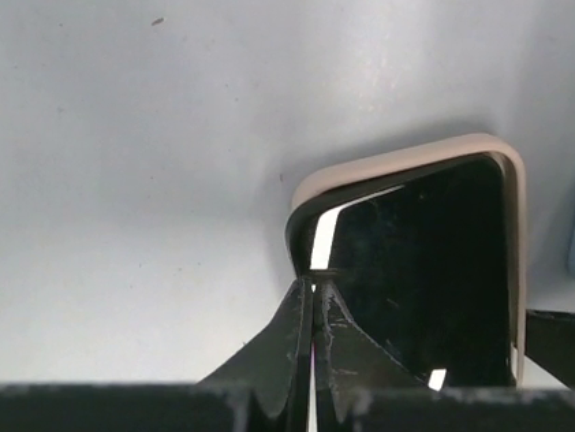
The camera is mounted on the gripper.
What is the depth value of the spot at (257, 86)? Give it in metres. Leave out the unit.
0.154
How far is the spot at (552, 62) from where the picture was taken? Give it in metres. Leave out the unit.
0.170
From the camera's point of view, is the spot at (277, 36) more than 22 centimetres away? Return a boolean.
false
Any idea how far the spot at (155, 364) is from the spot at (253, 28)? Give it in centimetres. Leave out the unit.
11.6
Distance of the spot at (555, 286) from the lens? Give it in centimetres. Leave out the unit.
21.2
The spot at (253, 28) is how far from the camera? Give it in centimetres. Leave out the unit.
14.7
